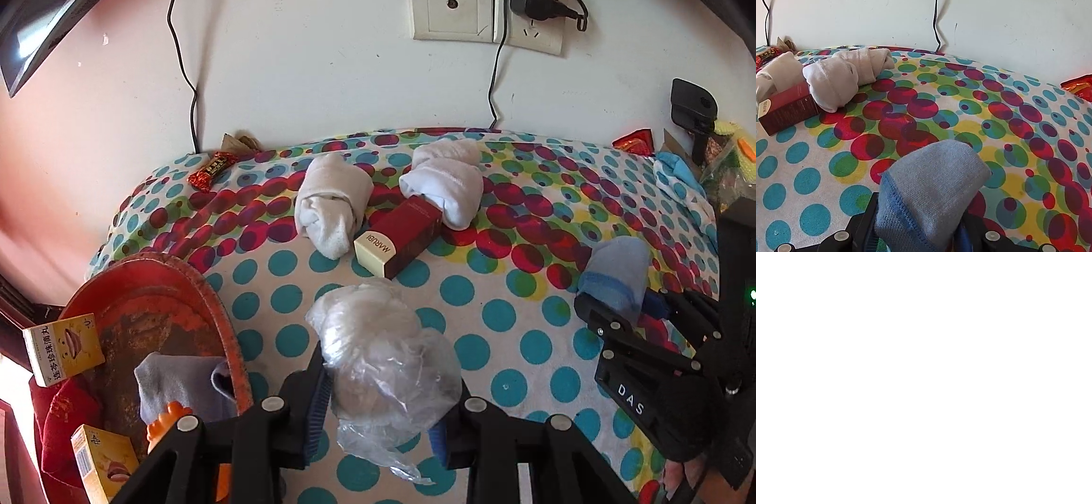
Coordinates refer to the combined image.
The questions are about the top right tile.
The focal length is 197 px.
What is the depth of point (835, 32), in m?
0.27
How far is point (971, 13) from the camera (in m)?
0.20
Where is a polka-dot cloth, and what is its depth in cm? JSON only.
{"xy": [795, 174], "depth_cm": 13.6}
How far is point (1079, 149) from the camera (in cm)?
15.6
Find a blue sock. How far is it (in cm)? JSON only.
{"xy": [929, 194], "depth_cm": 8.4}
